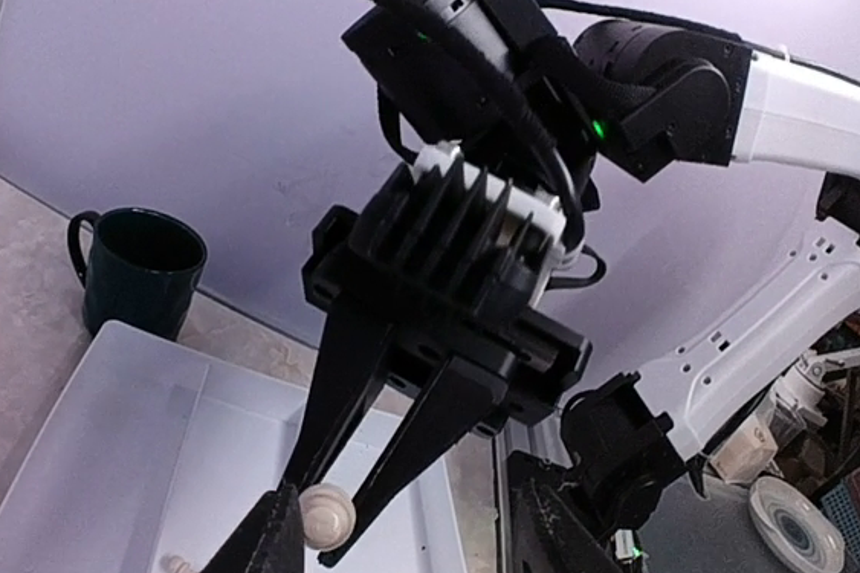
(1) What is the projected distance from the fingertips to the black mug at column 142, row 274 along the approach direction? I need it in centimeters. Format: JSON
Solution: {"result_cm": 23}
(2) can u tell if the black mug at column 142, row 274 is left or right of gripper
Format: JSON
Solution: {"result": "left"}
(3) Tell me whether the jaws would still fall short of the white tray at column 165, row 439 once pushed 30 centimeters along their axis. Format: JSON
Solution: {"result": false}
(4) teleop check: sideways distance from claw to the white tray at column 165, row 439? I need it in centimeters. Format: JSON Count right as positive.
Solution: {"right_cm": -16}
